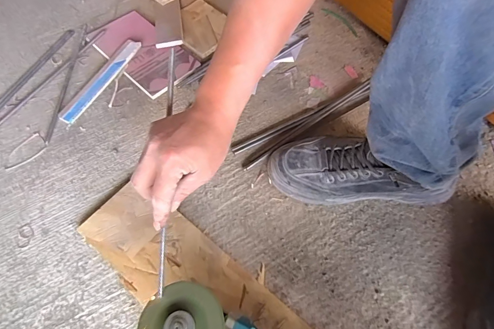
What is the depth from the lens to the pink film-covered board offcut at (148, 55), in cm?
61.5
